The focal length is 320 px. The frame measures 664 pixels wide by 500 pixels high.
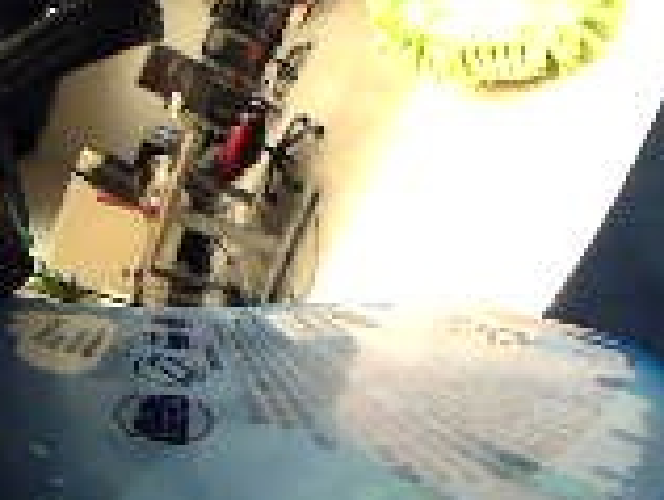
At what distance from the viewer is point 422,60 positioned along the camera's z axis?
0.690 ft

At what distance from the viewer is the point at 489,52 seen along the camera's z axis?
0.163 meters

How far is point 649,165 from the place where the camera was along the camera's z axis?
0.093 metres

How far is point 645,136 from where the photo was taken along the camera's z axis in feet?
0.317

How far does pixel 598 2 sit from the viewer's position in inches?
4.41
